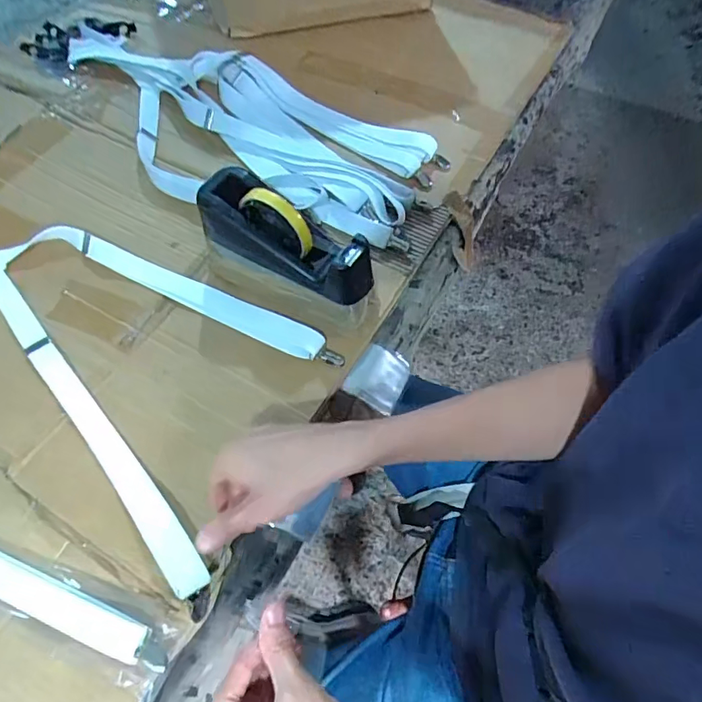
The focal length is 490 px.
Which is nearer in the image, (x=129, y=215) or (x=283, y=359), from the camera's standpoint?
(x=283, y=359)

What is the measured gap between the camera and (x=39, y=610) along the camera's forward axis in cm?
40.6

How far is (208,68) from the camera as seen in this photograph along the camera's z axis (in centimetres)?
70.2

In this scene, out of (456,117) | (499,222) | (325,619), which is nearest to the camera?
(456,117)

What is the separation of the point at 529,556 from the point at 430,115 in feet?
1.990

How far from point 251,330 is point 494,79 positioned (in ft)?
2.132

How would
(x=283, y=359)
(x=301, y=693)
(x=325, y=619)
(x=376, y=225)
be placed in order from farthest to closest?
(x=325, y=619) → (x=376, y=225) → (x=283, y=359) → (x=301, y=693)

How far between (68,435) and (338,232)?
36.4cm

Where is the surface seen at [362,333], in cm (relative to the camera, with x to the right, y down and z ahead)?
(1.3, -1.9, 53.2)

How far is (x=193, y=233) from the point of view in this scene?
1.921ft

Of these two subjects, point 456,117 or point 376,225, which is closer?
point 376,225

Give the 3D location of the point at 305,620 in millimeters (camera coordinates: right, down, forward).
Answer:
(-100, 599, 1082)

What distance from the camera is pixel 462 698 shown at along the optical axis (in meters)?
0.446

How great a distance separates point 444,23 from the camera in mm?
806

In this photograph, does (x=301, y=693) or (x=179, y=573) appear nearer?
(x=301, y=693)

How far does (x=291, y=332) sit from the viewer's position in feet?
1.666

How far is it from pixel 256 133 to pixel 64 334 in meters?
0.348

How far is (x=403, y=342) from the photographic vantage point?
1.816 feet

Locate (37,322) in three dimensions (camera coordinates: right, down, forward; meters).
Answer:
(-0.346, -0.031, 0.537)

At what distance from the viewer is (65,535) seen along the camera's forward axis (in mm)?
431

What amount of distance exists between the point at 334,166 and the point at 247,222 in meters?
0.176

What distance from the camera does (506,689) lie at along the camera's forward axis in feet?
1.313

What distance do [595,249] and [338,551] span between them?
1298mm
